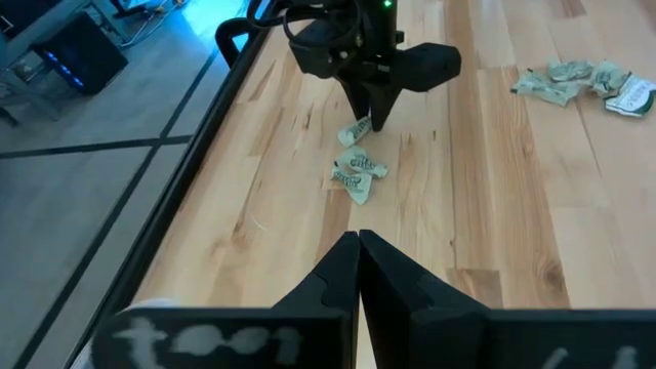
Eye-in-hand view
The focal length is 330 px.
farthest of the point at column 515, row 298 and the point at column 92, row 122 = the point at column 92, row 122
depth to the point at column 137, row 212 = 1.83 m
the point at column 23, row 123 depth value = 3.11 m
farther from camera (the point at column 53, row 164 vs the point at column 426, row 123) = the point at column 53, row 164
